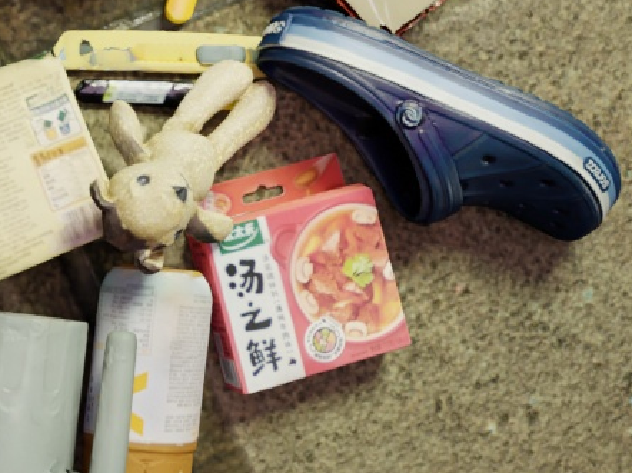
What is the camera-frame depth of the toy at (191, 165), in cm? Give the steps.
Edges: (248, 64), (145, 272)
True size across the line of sight ≈ 13.6 cm
Size in pixels = √((248 − 145)² + (272 − 64)²) = 232 px
Focal length ≈ 1310 px
Depth = focal length × true size / size in pixels = 1310 × 13.6 / 232 = 76.8 cm
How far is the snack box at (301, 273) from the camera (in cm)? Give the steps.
Edges: (266, 170), (321, 372)
True size across the line of sight ≈ 13.0 cm
Size in pixels = √((321 − 266)² + (372 − 170)²) = 209 px
Depth = focal length × true size / size in pixels = 1310 × 13.0 / 209 = 81.5 cm
